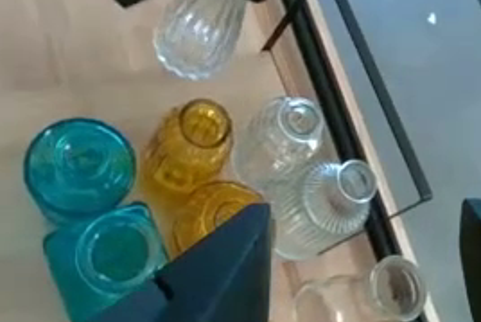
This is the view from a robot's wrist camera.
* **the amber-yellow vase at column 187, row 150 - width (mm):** 53
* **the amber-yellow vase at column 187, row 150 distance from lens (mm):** 393
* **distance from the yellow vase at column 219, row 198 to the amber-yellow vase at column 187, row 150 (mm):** 39
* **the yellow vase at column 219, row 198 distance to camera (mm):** 392
